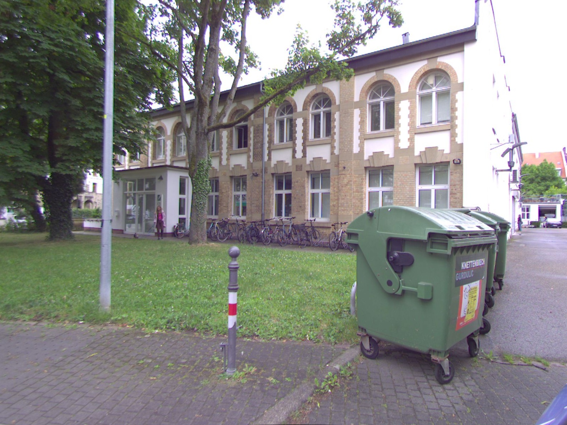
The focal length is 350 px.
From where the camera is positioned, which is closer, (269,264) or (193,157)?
(269,264)

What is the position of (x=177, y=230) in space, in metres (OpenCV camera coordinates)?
(-5.55, 0.90, 18.75)

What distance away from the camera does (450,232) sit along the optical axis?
9.17ft

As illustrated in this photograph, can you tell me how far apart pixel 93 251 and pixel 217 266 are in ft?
16.4

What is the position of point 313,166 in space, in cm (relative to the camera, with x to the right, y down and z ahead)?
(138, -205, 1611)

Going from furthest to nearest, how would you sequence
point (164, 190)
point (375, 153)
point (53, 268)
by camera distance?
1. point (164, 190)
2. point (375, 153)
3. point (53, 268)

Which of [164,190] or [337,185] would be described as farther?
[164,190]

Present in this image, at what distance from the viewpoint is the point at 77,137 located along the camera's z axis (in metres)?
13.0

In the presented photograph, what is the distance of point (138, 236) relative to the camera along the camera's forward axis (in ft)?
56.2

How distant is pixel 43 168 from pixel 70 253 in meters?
4.22

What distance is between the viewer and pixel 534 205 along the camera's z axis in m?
56.5

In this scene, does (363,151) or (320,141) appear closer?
(363,151)

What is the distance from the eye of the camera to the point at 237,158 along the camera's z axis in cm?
1901

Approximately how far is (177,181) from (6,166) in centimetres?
826

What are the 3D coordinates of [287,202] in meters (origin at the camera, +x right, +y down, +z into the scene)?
(0.28, -0.60, 20.94)

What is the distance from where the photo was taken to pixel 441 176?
13.5 meters

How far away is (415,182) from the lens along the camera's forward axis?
13.4 m

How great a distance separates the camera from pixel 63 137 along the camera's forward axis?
601 inches

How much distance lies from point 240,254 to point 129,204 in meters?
18.5

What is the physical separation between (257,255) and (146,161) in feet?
55.8

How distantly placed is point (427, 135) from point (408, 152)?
896mm

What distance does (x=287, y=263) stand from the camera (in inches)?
325

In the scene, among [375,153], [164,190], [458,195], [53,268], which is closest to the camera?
[53,268]
